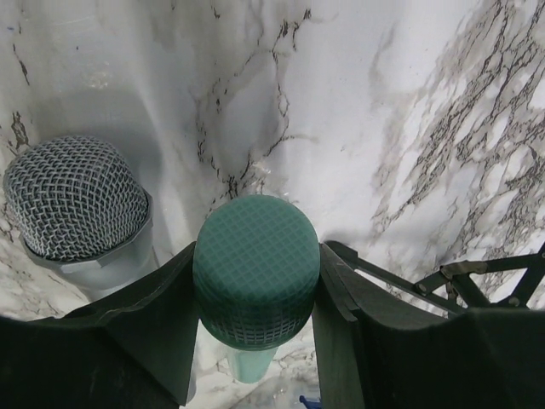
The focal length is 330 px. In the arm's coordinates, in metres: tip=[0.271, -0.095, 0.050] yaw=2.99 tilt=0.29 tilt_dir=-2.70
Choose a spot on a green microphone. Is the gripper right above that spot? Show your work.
Green microphone: pixel (256, 259)
Spot straight below the gripper: (260, 250)
Error right in the image ≈ -0.007 m
Error up in the image ≈ 0.030 m (measured parallel to the ground, though from here the point appears below the landing spot)
Image right, in the arm's axes = (cos(yaw), sin(yaw)) = (cos(2.99), sin(2.99)) = (-0.989, 0.151)
Image up, in the arm's axes = (-sin(yaw), cos(yaw)) = (-0.151, -0.989)
Move = error right · image right + error up · image up = -0.007 · (-0.989, 0.151) + 0.030 · (-0.151, -0.989) = (0.002, -0.031) m
Goal = tip + move = (0.271, -0.095) + (0.002, -0.031) = (0.273, -0.126) m
Length of the move = √(0.002² + (-0.031)²) = 0.031 m
Lined up (within 0.02 m)? 0.031 ≥ 0.02, so no
